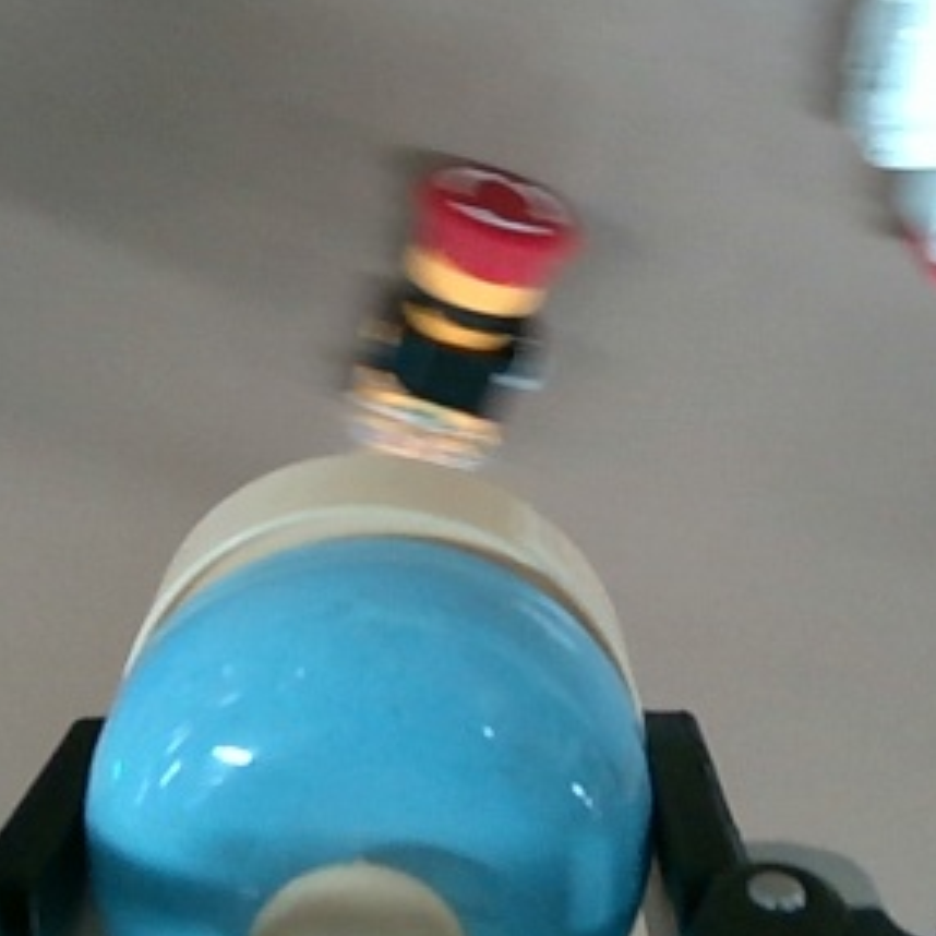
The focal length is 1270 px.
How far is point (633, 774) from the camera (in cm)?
12.6
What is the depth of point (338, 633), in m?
0.120
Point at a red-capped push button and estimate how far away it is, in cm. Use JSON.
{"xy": [492, 220], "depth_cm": 29.7}
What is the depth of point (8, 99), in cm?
32.2
